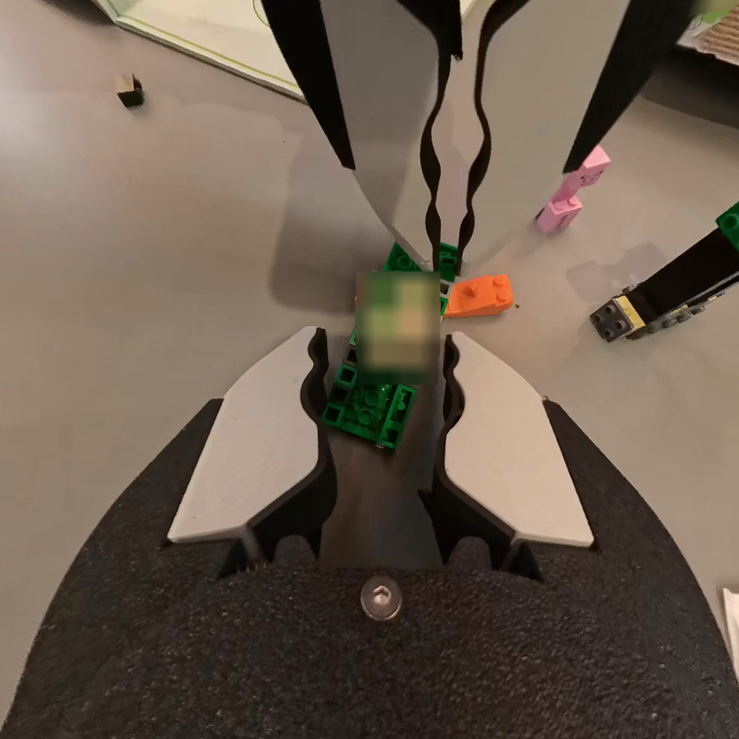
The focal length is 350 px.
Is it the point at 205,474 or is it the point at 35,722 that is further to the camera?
the point at 205,474

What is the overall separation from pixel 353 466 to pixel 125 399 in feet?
0.334

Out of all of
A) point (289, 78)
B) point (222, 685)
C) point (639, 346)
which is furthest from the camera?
point (289, 78)

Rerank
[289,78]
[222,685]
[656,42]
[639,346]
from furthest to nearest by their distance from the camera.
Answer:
[289,78] → [639,346] → [656,42] → [222,685]

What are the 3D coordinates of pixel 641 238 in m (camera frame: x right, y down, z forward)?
(0.146, -0.070, 0.177)

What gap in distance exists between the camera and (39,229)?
0.180 m

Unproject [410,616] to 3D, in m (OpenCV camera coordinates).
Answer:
(0.006, 0.034, 0.048)

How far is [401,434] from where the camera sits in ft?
0.455

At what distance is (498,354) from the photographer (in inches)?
6.22

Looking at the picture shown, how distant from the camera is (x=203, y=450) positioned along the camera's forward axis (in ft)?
0.259

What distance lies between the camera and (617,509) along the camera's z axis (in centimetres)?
6.4

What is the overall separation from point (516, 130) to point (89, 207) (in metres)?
0.209

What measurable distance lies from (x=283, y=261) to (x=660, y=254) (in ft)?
0.646

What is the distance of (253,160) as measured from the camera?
0.195 metres

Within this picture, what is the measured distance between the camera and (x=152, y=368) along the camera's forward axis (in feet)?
0.516

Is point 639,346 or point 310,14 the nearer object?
point 310,14

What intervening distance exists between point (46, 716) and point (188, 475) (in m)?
0.035

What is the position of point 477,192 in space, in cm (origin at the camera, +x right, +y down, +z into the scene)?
(3.3, -5.4, 10.3)

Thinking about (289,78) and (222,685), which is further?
(289,78)

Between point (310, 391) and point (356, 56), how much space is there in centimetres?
8.4

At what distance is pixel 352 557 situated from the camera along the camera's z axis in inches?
5.25

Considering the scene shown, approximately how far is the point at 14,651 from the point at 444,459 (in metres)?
0.164

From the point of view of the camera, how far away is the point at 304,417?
3.42 inches
